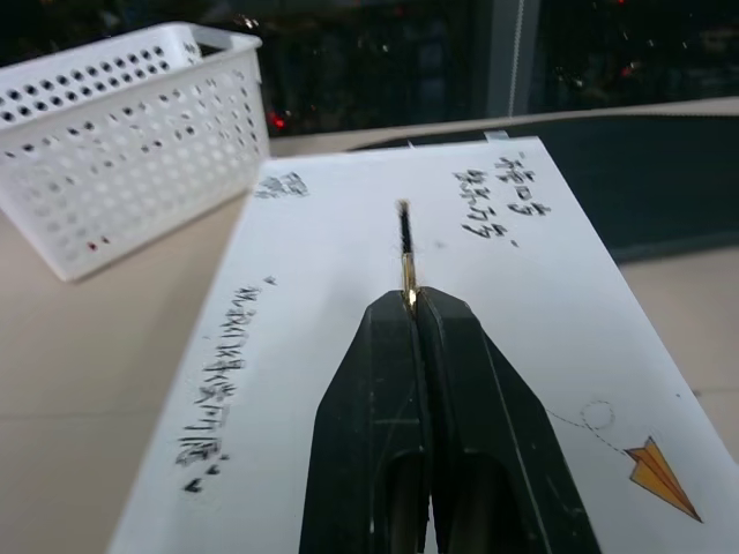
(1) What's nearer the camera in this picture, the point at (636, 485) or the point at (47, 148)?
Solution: point at (636, 485)
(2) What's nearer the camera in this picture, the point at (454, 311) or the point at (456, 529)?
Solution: point at (456, 529)
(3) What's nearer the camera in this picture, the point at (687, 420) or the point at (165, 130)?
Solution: point at (687, 420)
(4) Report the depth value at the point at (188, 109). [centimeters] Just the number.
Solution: 32.2
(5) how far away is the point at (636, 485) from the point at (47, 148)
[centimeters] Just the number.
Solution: 33.5
